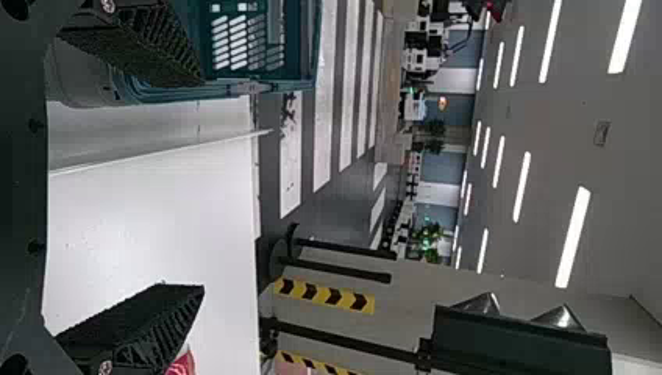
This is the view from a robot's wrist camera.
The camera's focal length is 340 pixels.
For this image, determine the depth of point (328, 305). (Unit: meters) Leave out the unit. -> 2.54
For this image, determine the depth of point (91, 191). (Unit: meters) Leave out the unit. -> 0.33
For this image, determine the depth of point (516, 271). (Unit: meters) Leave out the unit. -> 5.62
